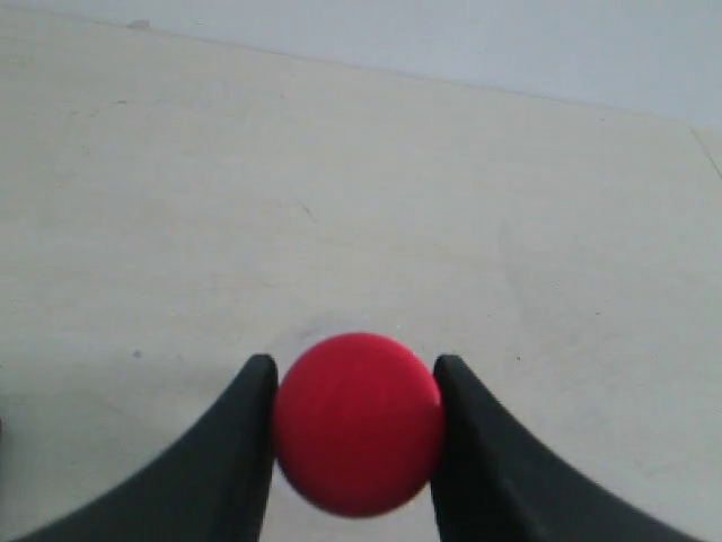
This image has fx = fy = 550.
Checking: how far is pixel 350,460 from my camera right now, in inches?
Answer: approx. 3.7 inches
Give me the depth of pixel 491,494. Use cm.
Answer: approx. 7.4 centimeters
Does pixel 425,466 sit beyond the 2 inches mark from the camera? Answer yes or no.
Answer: yes
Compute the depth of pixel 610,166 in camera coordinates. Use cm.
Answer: approx. 57.1 centimeters
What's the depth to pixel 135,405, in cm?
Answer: approx. 32.1 centimeters
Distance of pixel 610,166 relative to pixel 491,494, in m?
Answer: approx. 0.564 meters
